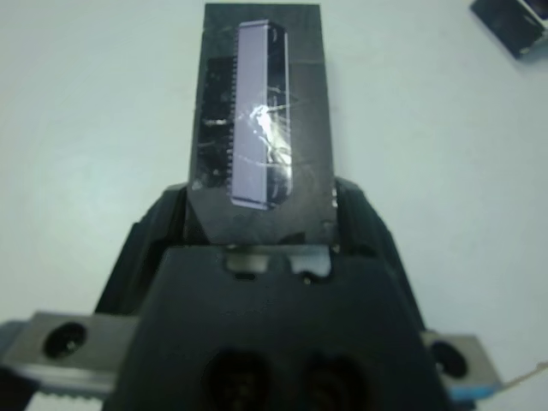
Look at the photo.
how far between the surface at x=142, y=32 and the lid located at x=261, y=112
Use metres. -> 0.098
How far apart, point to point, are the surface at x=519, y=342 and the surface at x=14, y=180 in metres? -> 0.241
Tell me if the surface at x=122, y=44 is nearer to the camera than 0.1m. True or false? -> false
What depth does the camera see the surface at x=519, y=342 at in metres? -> 0.104
